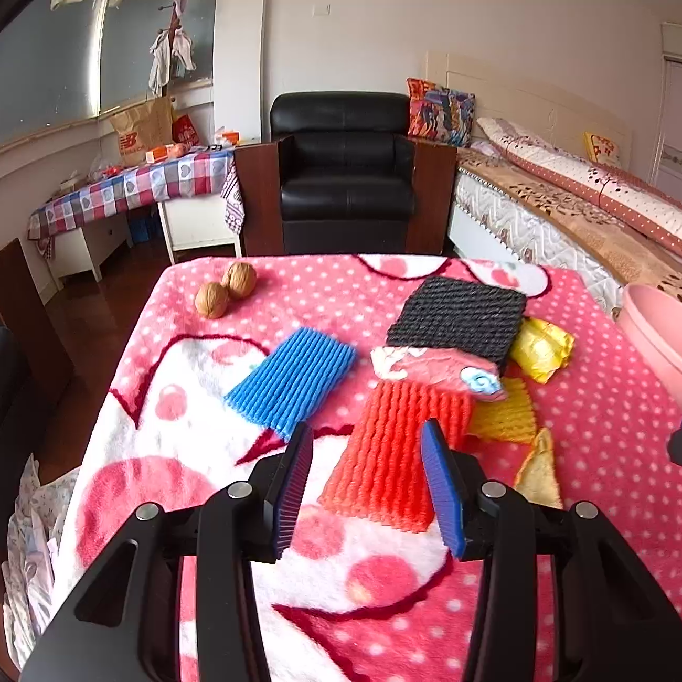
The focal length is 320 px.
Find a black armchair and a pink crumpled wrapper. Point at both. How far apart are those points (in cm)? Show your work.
Black armchair: pixel (346, 168), depth ≈ 138.6 cm
Pink crumpled wrapper: pixel (433, 367), depth ≈ 19.8 cm
Difference across the image ≈ 87.9 cm
Depth difference = 138.6 − 19.8 = 118.8 cm
Distance = √(difference across the image² + depth difference²) = √(87.9² + 118.8²) = 147.8 cm
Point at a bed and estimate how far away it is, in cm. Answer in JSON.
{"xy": [599, 213], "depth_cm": 69.7}
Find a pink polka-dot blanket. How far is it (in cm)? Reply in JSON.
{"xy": [622, 419], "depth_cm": 20.5}
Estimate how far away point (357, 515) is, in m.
0.145
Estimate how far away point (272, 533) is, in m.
0.066
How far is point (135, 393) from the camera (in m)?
0.197
